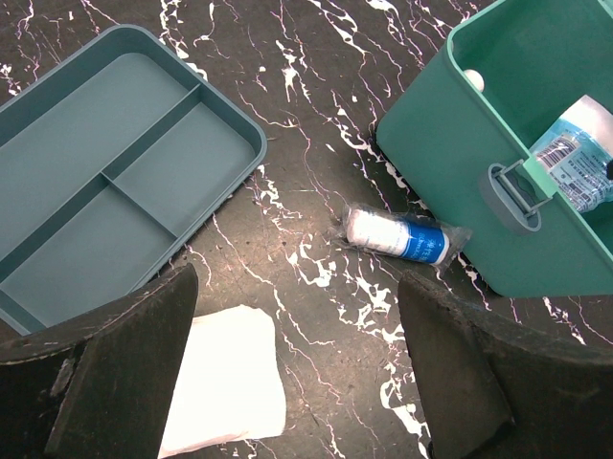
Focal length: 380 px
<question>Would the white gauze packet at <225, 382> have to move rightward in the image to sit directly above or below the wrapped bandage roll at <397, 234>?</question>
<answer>Yes.</answer>
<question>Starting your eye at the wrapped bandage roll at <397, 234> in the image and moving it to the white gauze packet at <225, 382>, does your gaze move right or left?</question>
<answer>Left.</answer>
